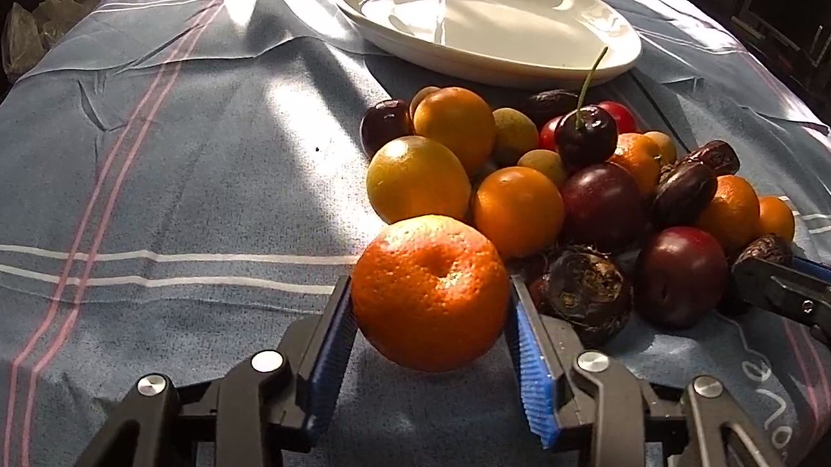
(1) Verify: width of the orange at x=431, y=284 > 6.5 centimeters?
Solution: no
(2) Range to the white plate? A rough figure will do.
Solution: 32 centimeters
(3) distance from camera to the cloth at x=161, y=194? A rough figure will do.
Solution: 16 centimeters
